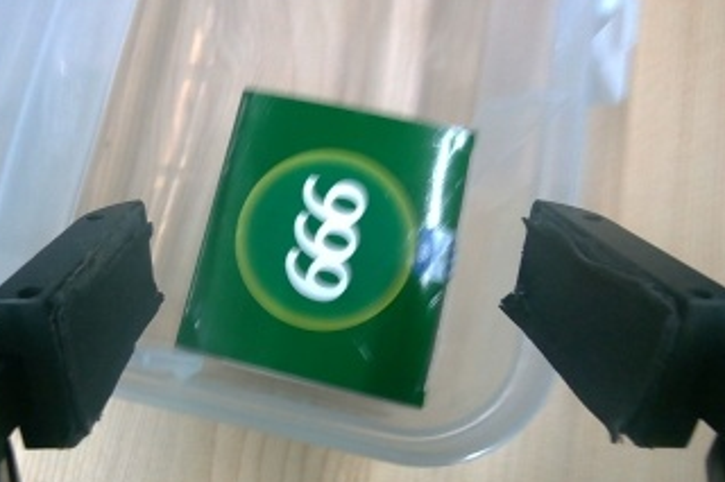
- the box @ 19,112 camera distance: 25.1 cm
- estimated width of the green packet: 7.4 cm
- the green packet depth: 14.9 cm
